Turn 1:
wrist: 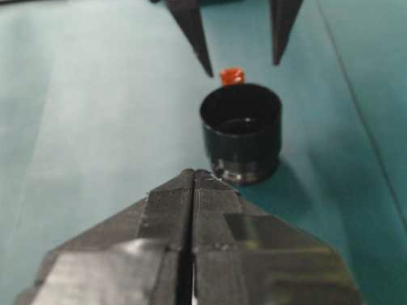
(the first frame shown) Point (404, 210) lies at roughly 41.8 cm from the camera.
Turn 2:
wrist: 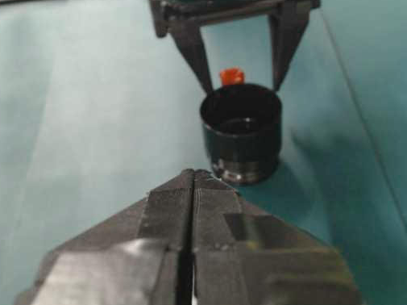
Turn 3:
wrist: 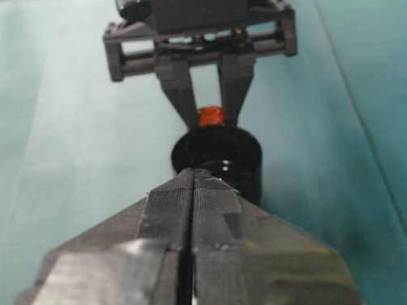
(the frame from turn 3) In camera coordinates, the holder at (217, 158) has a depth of 43.1 cm.
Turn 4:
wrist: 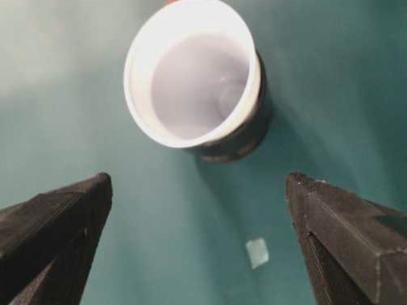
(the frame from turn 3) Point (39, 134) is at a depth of 54.3 cm.
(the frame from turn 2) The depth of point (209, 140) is 42.8 cm.
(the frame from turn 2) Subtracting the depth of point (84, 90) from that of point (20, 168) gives -9.0 cm.
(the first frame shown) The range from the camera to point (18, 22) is 76.1 cm.
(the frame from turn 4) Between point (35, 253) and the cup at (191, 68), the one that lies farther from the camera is the cup at (191, 68).
